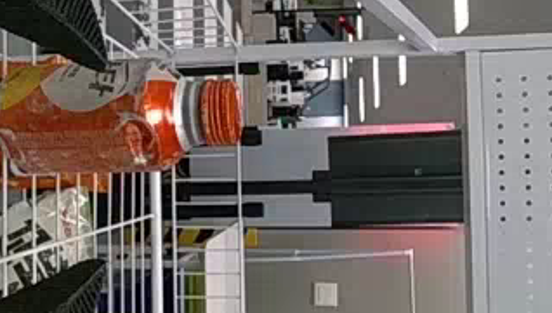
Under 0.1 meters from the camera, the spot at pixel column 40, row 99? Answer in JSON.
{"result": false}
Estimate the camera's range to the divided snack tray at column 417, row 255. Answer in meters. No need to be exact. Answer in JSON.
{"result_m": null}
Point to the orange bottle. Answer in JSON.
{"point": [96, 122]}
